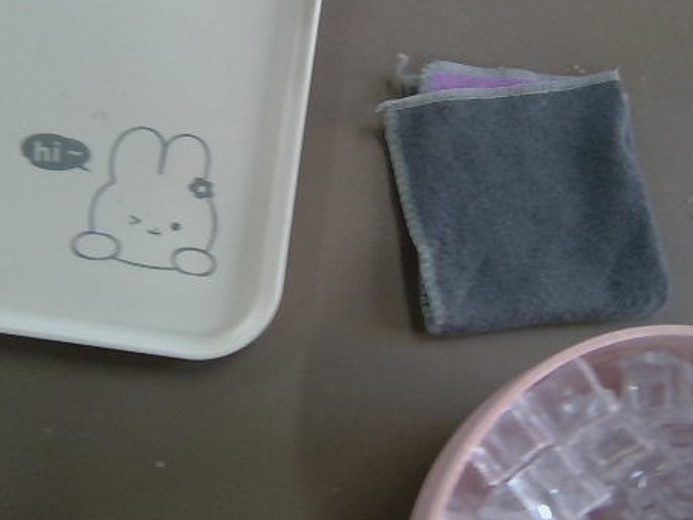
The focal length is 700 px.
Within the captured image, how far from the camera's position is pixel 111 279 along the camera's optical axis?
302 mm

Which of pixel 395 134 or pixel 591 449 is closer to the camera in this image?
pixel 591 449

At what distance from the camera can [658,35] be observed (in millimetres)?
381

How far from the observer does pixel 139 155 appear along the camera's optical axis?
0.31 metres

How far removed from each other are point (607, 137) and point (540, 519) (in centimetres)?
18.7

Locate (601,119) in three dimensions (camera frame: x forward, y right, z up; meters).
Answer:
(0.352, 0.128, 0.071)

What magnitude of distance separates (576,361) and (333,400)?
0.368ft

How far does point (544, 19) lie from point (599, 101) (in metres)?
0.05

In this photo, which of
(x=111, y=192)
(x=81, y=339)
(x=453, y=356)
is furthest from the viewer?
(x=453, y=356)

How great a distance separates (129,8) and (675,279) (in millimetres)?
299

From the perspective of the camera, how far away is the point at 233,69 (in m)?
0.33

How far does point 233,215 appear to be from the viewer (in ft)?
1.04

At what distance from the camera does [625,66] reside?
0.37 meters

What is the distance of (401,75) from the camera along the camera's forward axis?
13.40 inches

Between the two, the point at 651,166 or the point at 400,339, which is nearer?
the point at 400,339

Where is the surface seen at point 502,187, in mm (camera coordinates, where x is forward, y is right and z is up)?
(338, 75, 35)

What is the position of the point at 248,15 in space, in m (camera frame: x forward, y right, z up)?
(0.333, -0.047, 0.117)

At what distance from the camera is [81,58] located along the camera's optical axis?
315 mm

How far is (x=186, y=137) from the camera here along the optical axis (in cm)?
31.9

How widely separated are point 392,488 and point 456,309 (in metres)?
0.08

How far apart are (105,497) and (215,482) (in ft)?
0.14

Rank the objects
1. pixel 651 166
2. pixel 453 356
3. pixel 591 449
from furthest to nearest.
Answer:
pixel 651 166
pixel 453 356
pixel 591 449

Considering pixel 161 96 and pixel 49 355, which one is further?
pixel 161 96
